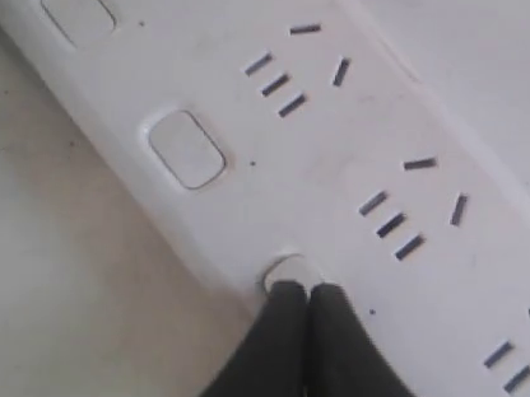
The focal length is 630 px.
Give me a length estimate for the switch at pixel <189, 150>.
(A) 2.9 centimeters
(B) 6.9 centimeters
(C) 4.4 centimeters
(D) 1.8 centimeters
D

What's the switch at pixel <189, 150>'s width?
1.2 centimeters

Give me the depth of the switch at pixel <189, 150>.
(A) 14.1 centimeters
(B) 29.0 centimeters
A

